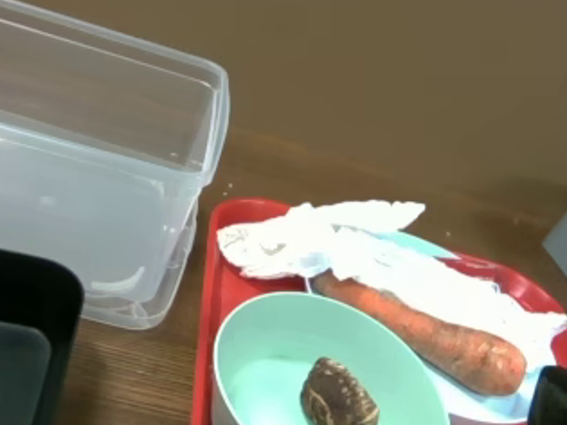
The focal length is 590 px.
sensor-to-surface at (267,119) distance (cm) = 61.8
nearer item, the surface at (432,200) vs the surface at (96,141) = surface at (96,141)
Euclidean the surface at (267,119)–the surface at (432,200) (cm) = 19.4
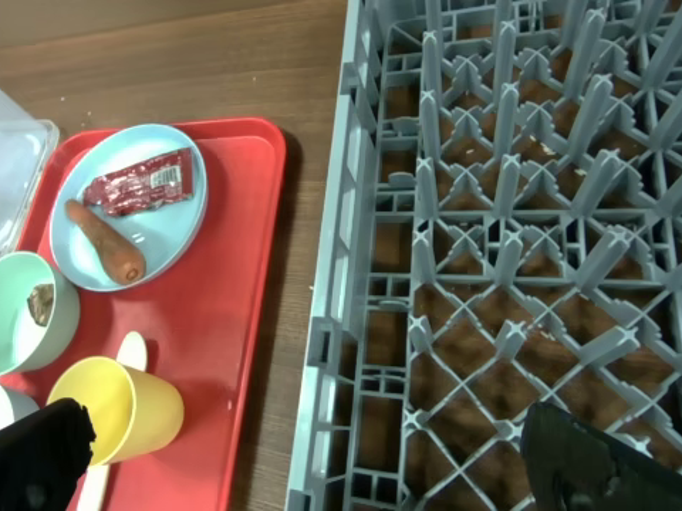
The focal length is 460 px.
sensor-to-surface at (178,429) distance (cm) = 36.4
nearer item, the surface at (191,341) vs the surface at (306,34) = surface at (191,341)
Euclidean the surface at (333,217)–the surface at (306,34) (cm) = 29.2
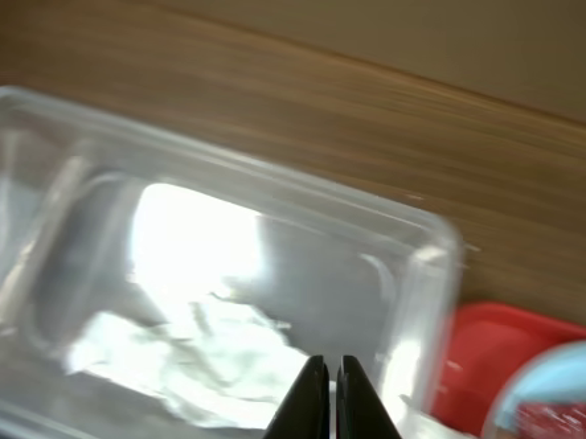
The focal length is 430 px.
sensor-to-surface at (573,124) distance (cm) = 34.4
Euclidean the surface at (265,11)–the surface at (20,364) (cm) = 36.2
